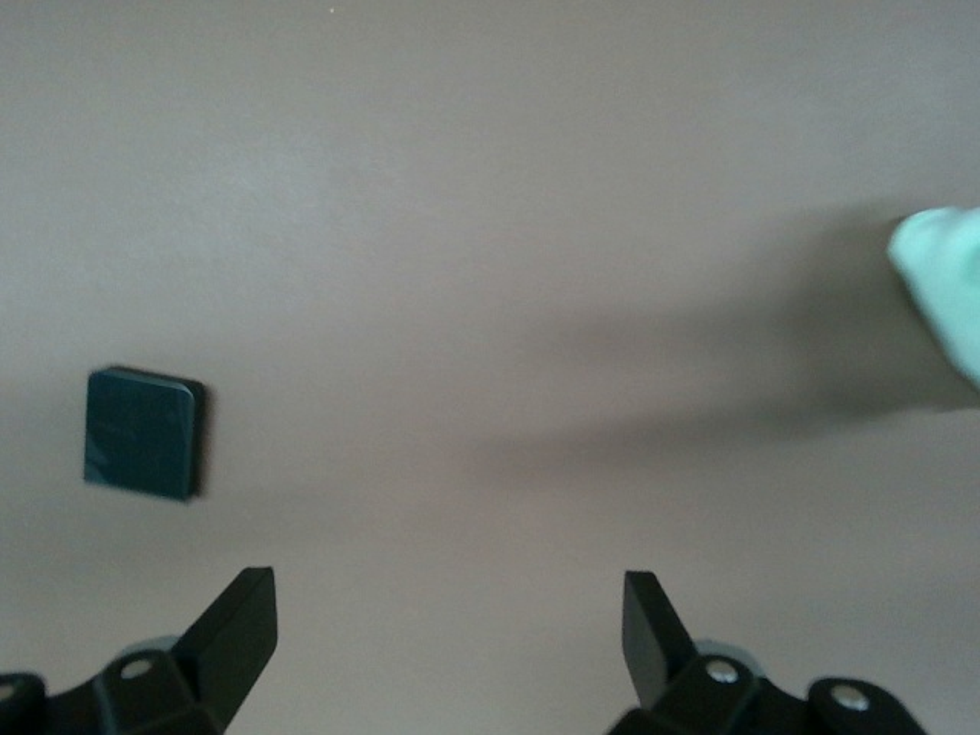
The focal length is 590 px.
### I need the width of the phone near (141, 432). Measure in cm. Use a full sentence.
The physical width of the phone near (141, 432) comes out to 7.7 cm.

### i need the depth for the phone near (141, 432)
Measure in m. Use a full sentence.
The camera sees the phone near (141, 432) at a depth of 0.389 m.

